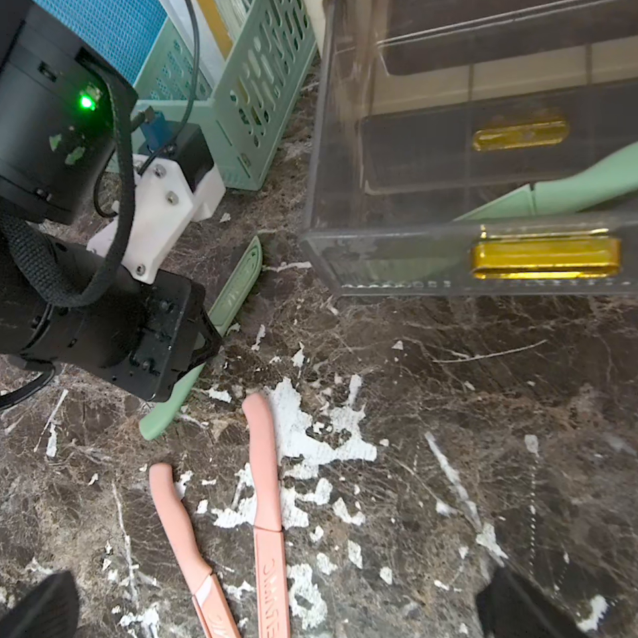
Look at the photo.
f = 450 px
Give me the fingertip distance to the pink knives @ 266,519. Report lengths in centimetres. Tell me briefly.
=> Straight-line range from the fingertips to the pink knives @ 266,519: 20.7 cm.
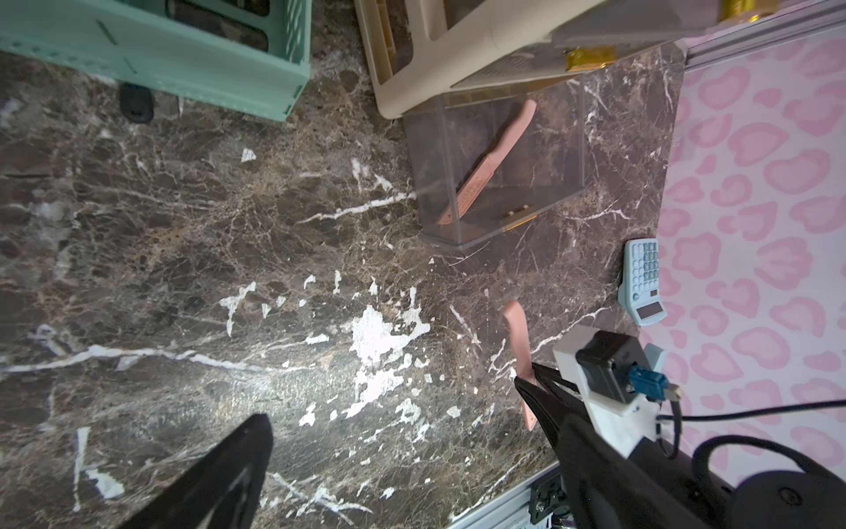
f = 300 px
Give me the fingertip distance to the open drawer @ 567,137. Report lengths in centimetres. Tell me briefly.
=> Straight-line range from the fingertips to the open drawer @ 567,137: 43.8 cm.
